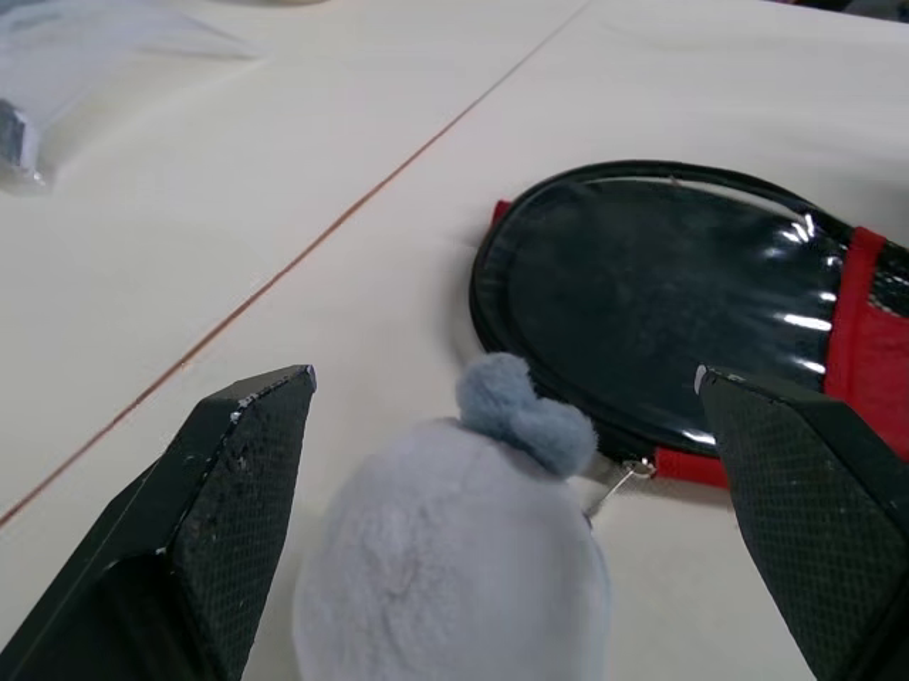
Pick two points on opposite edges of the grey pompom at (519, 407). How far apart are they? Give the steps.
Physical size ≈ 3.4 cm
Edge pixels: (463, 377), (596, 448)
Size in pixels = √((596 - 463)² + (448 - 377)²) = 151 px
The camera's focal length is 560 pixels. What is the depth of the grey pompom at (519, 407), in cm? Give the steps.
Distance = focal length · physical size / size in pixels = 560 · 3.4 / 151 = 12.6 cm
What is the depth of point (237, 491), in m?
0.07
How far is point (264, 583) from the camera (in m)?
0.08
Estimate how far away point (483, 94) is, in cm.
37.9
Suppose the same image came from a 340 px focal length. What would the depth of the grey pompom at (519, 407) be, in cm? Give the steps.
Distance = focal length · physical size / size in pixels = 340 · 3.4 / 151 = 7.7 cm
